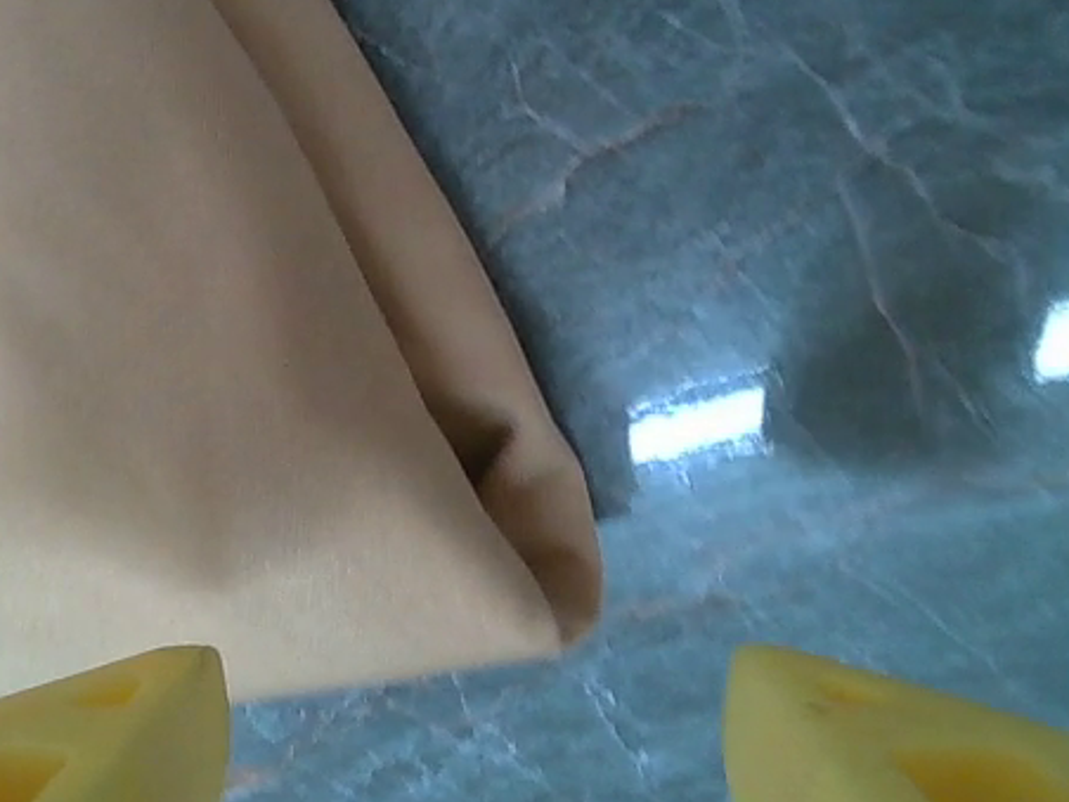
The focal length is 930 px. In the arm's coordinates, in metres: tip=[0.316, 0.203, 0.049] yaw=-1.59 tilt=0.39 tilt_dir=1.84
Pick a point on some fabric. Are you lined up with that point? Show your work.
Fabric: pixel (112, 348)
Spot straight below the gripper: (526, 577)
Offset right in the picture: about -0.049 m
Offset up in the picture: about 0.022 m
Picture right, in the arm's axes = (cos(yaw), sin(yaw)) = (cos(-1.59), sin(-1.59)) = (-0.019, -1.000)
Picture up, in the arm's axes = (-sin(yaw), cos(yaw)) = (1.000, -0.019)
Move = offset right * picture right + offset up * picture up = -0.049 * (-0.019, -1.000) + 0.022 * (1.000, -0.019) = (0.023, 0.049) m
New position = tip + move = (0.316, 0.203) + (0.023, 0.049) = (0.339, 0.252) m
Length of the move = sqrt(0.023^2 + 0.049^2) = 0.054 m
Lined up (within 0.02 m)? 0.054 >= 0.02, so no
